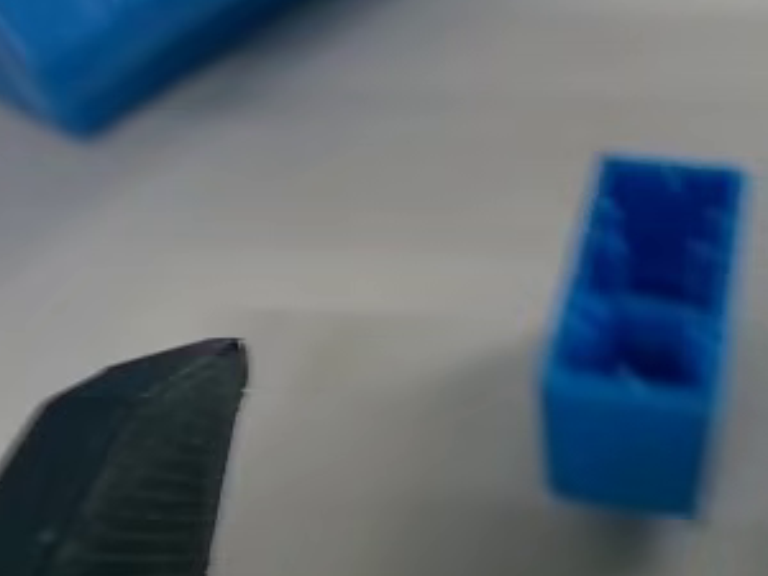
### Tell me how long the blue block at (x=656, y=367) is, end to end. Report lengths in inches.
approx. 1.5 inches

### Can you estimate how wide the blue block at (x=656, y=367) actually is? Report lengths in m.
approx. 0.016 metres

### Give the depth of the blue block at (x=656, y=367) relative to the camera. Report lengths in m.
approx. 0.099 metres

